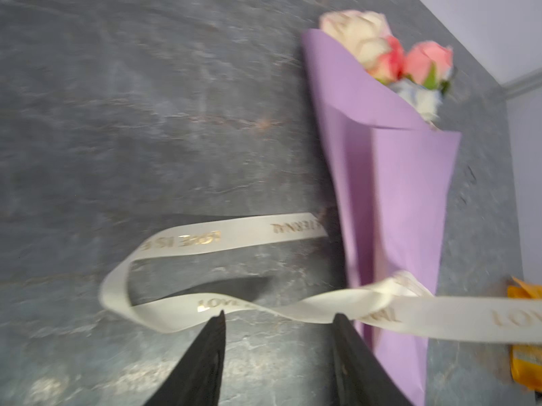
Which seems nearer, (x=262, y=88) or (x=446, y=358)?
(x=262, y=88)

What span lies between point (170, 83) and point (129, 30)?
48mm

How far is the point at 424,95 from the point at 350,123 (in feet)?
0.308

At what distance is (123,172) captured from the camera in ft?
0.578

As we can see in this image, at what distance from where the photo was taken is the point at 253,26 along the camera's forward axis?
0.247 metres

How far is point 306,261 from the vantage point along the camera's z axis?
0.243m

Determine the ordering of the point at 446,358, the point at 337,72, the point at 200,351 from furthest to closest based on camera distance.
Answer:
the point at 446,358 > the point at 337,72 > the point at 200,351

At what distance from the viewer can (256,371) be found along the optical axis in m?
0.206

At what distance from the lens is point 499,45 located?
20.90 inches

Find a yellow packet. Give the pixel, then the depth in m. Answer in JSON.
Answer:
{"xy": [539, 359], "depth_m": 0.401}

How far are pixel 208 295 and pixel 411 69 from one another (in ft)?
1.101

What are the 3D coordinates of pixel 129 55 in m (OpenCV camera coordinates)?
(-0.116, -0.113, 0.187)

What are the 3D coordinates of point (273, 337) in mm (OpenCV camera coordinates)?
(3, 119, 217)

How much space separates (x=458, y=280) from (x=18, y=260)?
0.537 m

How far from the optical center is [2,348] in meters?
0.138

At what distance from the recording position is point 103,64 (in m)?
0.178

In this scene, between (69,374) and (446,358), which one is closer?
(69,374)

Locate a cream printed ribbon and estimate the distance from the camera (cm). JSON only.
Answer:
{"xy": [191, 239], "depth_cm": 19.3}

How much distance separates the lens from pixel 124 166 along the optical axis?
0.581 ft
